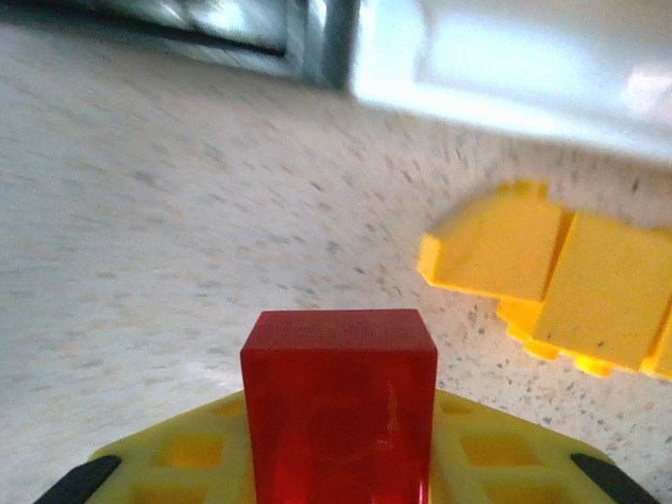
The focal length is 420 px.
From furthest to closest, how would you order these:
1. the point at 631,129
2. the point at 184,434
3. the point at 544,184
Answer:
the point at 544,184, the point at 631,129, the point at 184,434

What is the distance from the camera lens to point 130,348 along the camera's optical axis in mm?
158

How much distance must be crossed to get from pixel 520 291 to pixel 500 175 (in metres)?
0.05

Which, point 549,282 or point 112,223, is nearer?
point 549,282

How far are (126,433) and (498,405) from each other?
0.14 metres

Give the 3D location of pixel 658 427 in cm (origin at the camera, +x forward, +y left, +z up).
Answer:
(14.5, -11.4, -6.2)

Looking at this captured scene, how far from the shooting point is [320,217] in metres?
0.15

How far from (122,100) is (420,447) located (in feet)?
0.49

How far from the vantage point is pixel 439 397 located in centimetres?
8.4

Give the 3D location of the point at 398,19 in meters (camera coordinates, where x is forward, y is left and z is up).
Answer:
(0.094, -0.014, 0.053)

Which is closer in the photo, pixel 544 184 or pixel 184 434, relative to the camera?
pixel 184 434

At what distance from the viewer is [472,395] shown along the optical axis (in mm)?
149

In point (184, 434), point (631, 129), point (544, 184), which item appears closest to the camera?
point (184, 434)

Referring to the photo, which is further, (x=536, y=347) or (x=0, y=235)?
(x=0, y=235)

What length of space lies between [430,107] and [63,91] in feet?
0.43

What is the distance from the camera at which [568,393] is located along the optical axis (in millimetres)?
146

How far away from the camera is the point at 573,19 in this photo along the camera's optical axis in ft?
0.30

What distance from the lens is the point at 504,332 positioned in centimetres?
14.6

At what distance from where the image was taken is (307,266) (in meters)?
0.15

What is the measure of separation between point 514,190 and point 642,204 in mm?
43

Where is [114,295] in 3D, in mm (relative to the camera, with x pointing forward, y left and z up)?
(156, 84, -16)

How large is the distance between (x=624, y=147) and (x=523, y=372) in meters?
0.08

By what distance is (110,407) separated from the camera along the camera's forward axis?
0.528ft
